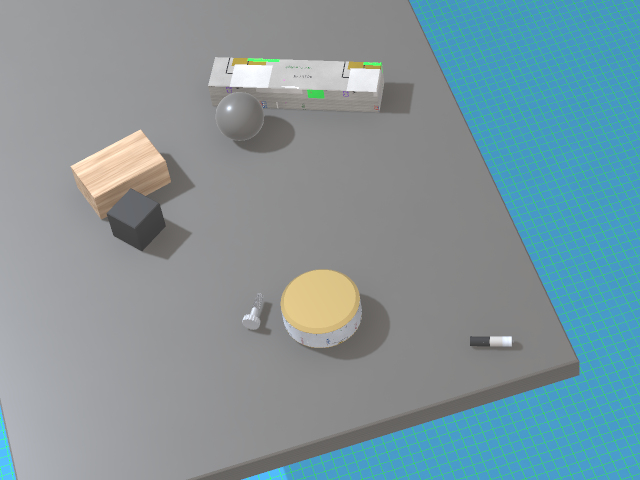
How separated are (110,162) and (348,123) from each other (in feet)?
0.924

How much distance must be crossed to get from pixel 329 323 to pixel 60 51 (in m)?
0.575

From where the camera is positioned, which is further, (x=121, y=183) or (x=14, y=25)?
(x=14, y=25)

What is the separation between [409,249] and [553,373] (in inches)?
8.75

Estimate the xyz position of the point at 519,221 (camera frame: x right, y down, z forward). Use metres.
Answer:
(0.336, -0.031, 3.067)

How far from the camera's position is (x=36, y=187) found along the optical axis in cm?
212.4

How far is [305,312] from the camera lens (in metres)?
1.927

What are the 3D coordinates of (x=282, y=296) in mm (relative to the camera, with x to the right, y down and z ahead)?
(-40, 60, 1947)

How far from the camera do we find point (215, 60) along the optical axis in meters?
2.168

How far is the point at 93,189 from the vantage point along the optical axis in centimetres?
205.9

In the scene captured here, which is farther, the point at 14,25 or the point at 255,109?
the point at 14,25

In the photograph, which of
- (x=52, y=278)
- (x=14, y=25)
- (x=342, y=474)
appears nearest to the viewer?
(x=52, y=278)

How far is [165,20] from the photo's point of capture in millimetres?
2272

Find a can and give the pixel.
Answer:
[321, 308]

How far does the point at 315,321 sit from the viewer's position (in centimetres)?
191.9

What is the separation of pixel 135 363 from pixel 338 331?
0.732ft

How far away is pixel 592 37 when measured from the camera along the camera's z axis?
10.858ft

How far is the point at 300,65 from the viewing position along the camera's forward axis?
7.048 ft

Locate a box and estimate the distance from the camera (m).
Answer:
(300, 83), 2.130 m
